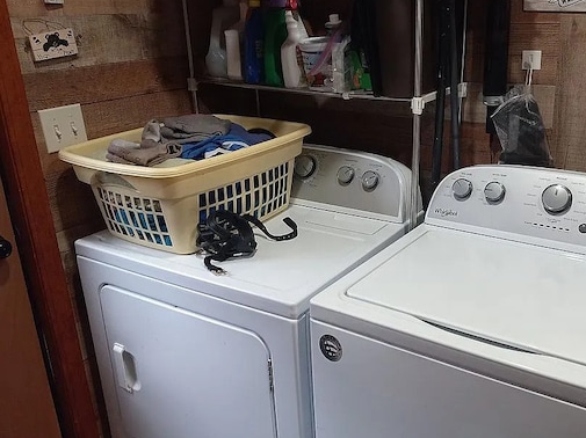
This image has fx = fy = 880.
Q: So how far is the plastic spray bottle at [293, 42] from the spot at pixel [252, 257] in metres? Roughly is fine.
A: 0.6
Q: Work out how far the plastic spray bottle at [293, 42] is from the camera's viewpoint. (in metres) Roughly is fine.
A: 2.2
Q: How far are the blue folded clothing at [224, 143] and the spot at pixel [69, 396] from each other in metres? Roughly is fine.
A: 0.8
Q: Tell me how far it is between the detergent bottle at [254, 39] and the yellow laundry basket at [189, 184]. (in metres) Roughly is fine.
A: 0.5
Q: I'm checking: the black cord at [233, 236] further than 4 metres from the camera? Write 1 for yes and 0 for no.
A: 0
